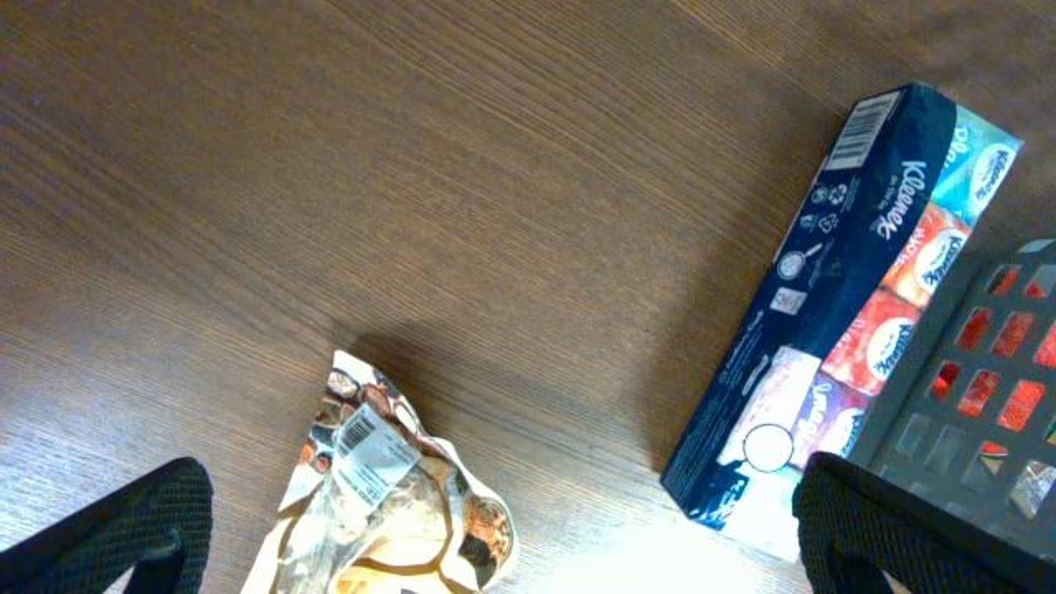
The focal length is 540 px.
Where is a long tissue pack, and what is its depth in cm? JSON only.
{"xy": [918, 159], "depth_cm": 27.9}
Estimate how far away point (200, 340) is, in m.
0.293
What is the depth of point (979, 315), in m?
0.314
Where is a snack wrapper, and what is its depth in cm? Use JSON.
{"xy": [393, 525], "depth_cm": 26.9}
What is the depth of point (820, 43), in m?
0.324
